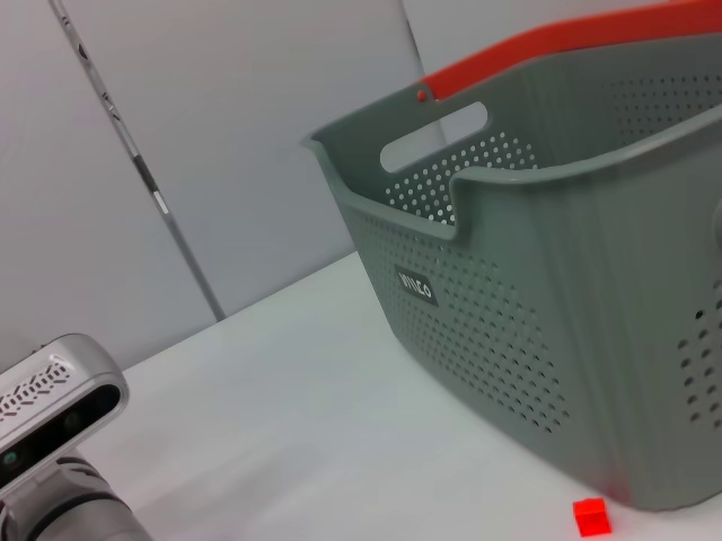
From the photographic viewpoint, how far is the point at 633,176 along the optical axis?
0.861 feet

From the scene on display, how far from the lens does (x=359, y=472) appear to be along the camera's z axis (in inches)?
18.89

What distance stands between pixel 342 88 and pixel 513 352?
0.546m

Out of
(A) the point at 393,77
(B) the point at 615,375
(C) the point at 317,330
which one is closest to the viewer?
(B) the point at 615,375

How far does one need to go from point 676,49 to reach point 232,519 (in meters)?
0.466

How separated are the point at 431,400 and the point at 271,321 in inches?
12.01

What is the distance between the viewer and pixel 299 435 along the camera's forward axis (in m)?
0.550

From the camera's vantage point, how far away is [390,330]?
654 millimetres

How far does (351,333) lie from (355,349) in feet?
0.126

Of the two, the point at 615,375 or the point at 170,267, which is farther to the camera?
the point at 170,267

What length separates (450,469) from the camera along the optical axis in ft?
1.468

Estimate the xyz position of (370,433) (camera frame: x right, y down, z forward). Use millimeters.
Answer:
(2, 121, 517)

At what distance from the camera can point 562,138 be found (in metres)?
0.642

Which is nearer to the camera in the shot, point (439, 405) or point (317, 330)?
point (439, 405)

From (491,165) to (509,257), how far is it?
13.55 inches

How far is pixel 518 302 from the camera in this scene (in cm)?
33.7

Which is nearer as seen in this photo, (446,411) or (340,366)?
(446,411)

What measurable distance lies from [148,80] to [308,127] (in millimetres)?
188

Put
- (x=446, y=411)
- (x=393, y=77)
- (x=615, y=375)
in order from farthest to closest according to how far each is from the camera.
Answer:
(x=393, y=77) → (x=446, y=411) → (x=615, y=375)

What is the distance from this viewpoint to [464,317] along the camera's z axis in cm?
40.8

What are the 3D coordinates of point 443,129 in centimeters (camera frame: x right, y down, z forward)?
(10.0, -19.2, 90.8)

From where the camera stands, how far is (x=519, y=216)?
11.66 inches

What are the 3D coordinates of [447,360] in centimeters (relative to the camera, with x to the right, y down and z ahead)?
(5.5, 6.1, 47.6)
